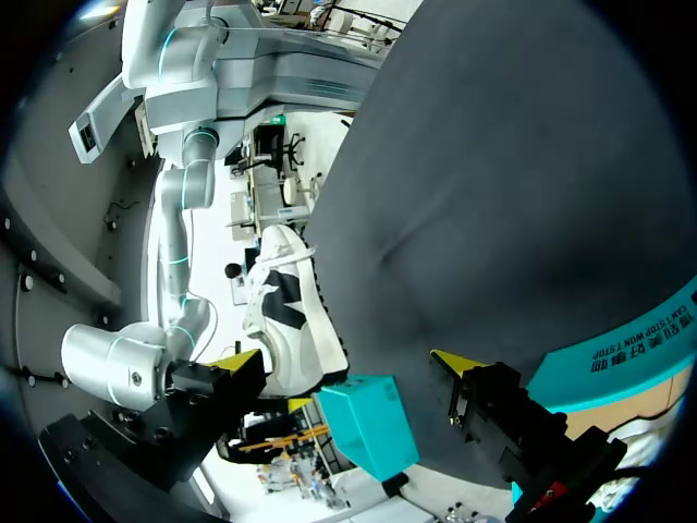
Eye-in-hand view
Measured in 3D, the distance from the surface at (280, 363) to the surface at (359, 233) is forty-three centimetres.
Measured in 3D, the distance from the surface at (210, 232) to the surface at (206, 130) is three hundred twenty-eight centimetres.
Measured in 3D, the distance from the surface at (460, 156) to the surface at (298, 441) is three hundred nine centimetres.
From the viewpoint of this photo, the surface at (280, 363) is twenty-six centimetres away.
